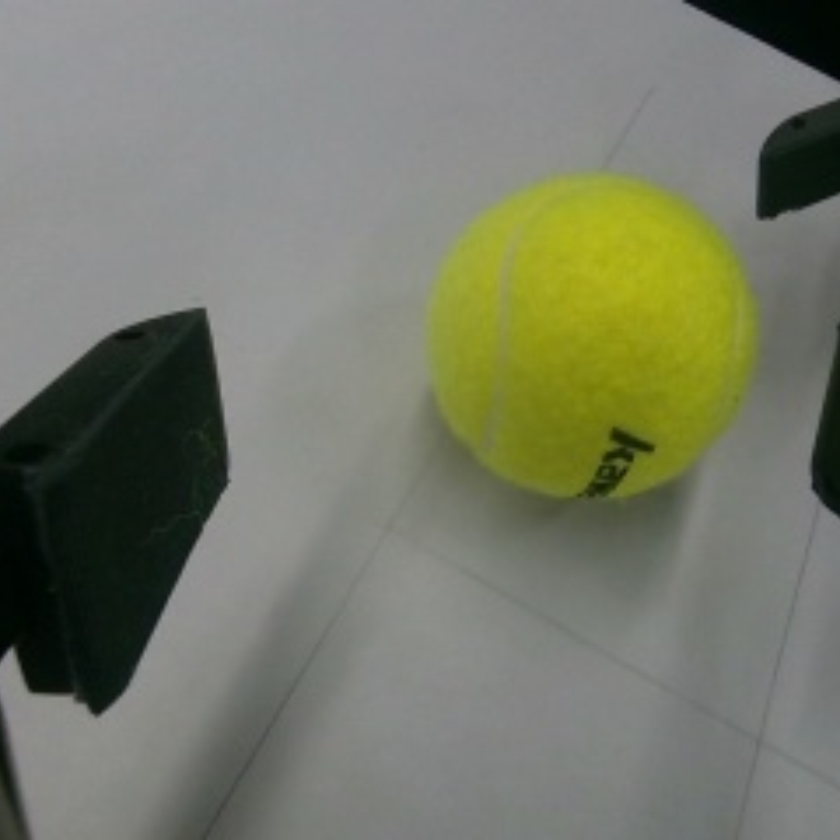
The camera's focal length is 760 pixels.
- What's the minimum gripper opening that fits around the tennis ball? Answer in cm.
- Somewhere near 6.2cm.
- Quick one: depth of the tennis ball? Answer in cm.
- Around 12.9cm.
